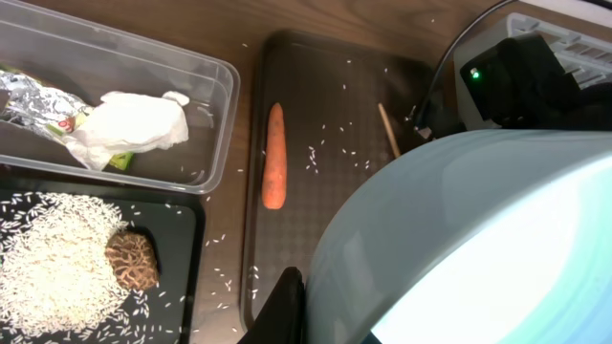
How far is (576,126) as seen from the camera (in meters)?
0.226

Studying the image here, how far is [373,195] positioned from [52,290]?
14.13 inches

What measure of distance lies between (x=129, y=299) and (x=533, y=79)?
436mm

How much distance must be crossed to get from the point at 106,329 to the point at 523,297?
0.359m

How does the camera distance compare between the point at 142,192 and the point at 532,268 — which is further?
the point at 142,192

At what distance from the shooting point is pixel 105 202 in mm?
326

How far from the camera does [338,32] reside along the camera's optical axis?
1.537ft

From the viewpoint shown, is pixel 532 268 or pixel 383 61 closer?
pixel 532 268

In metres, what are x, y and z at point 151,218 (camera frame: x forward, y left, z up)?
(0.339, 0.172, -0.050)

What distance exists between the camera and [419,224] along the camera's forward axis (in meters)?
0.062

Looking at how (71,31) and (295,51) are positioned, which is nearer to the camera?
(71,31)

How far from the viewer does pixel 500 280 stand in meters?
0.112

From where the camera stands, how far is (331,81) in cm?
44.4

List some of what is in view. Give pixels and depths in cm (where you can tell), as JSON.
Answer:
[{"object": "carrot", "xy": [274, 169], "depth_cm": 37.1}, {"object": "clear tub", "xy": [215, 134]}, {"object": "tissue", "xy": [134, 124], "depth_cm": 32.8}]

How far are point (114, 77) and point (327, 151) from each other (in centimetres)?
26.5

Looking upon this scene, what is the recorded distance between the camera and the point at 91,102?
1.107ft

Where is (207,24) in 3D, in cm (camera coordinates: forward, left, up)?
(40.3, 13.1, 19.4)

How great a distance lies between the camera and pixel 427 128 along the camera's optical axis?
1.224 feet
